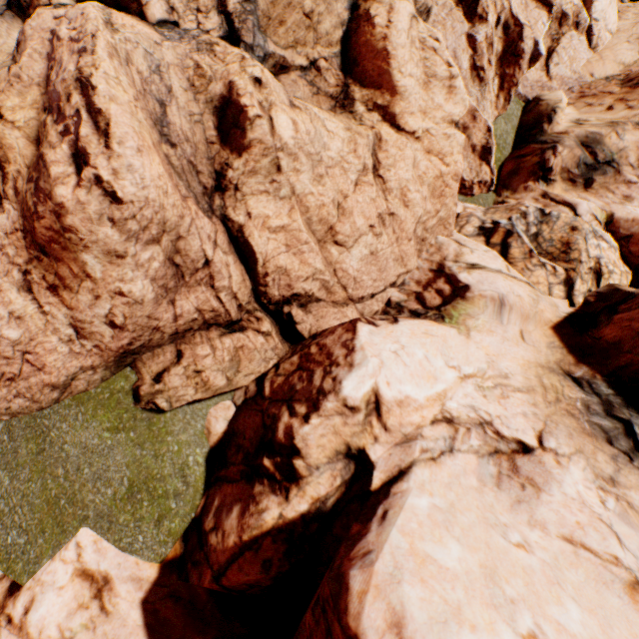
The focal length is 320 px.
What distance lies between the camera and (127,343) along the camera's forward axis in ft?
20.4

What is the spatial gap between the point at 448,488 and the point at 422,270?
513 cm

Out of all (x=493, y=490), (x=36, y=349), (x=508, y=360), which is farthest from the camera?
(x=508, y=360)

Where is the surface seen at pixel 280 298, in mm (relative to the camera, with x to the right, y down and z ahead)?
(-906, -493, 7336)

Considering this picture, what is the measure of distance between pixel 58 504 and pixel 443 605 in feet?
21.7

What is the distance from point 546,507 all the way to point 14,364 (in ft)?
31.4

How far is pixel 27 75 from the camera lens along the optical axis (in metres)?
5.58

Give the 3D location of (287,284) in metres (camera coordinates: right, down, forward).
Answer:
(-0.73, -0.80, 7.18)

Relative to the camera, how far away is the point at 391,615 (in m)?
2.98

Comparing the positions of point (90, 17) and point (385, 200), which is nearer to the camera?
point (90, 17)

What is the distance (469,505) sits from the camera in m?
4.73

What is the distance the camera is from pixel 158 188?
17.4ft

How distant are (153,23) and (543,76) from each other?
44.1 ft

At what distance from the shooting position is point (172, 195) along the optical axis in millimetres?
5562

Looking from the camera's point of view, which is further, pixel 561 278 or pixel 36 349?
pixel 561 278

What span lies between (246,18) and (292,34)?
3.45 feet

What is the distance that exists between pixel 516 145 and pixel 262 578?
46.4 feet

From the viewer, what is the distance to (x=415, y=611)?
299 cm

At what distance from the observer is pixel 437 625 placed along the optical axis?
2.91m

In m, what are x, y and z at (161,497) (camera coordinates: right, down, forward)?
(-3.00, 3.38, 6.05)

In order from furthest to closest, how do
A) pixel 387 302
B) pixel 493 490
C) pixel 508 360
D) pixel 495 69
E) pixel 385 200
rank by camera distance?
pixel 495 69
pixel 387 302
pixel 385 200
pixel 508 360
pixel 493 490

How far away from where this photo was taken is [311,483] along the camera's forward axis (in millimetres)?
5176

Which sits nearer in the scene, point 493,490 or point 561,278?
point 493,490
